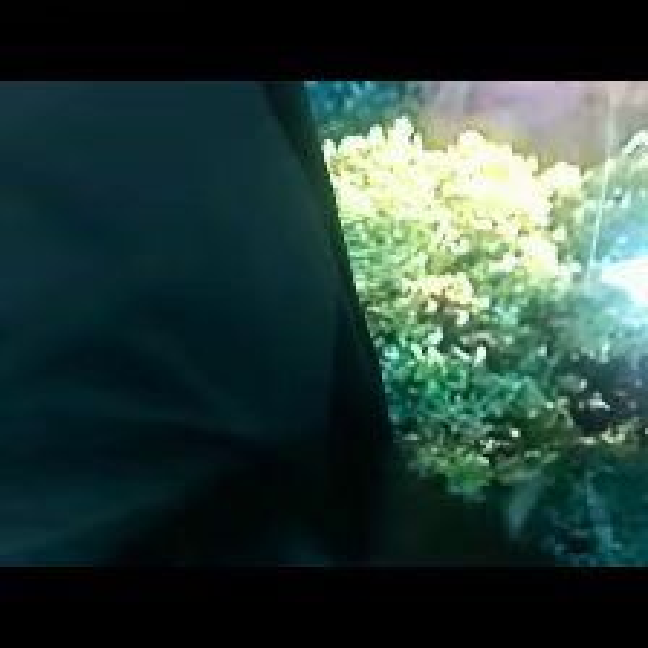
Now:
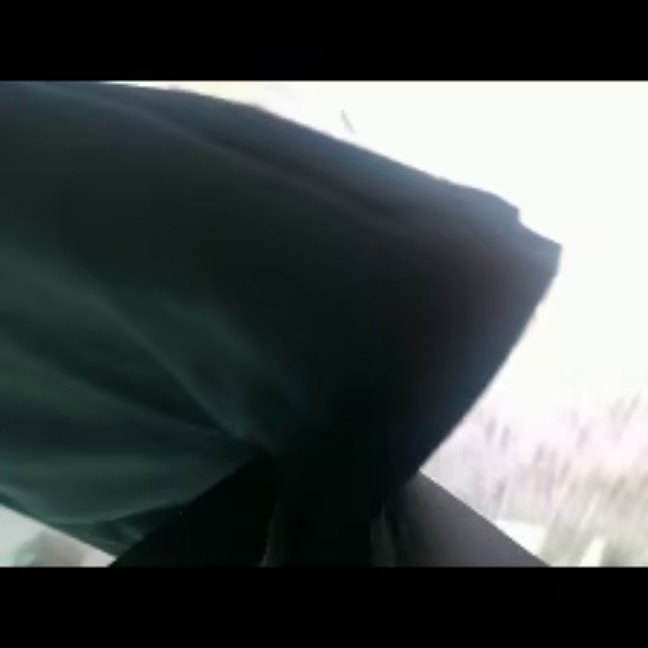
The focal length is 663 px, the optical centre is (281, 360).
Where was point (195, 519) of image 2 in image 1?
on the gripper
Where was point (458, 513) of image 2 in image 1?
on the gripper
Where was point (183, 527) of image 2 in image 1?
on the gripper
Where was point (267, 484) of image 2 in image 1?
on the gripper
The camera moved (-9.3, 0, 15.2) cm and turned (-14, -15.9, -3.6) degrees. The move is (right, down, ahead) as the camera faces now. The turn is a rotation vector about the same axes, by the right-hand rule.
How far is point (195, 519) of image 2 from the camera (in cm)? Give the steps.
In image 1: it moves with the camera, so can't triangulate
Depth ≈ 11.4 cm
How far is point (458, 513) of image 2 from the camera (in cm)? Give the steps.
In image 1: it moves with the camera, so can't triangulate
Depth ≈ 11.9 cm
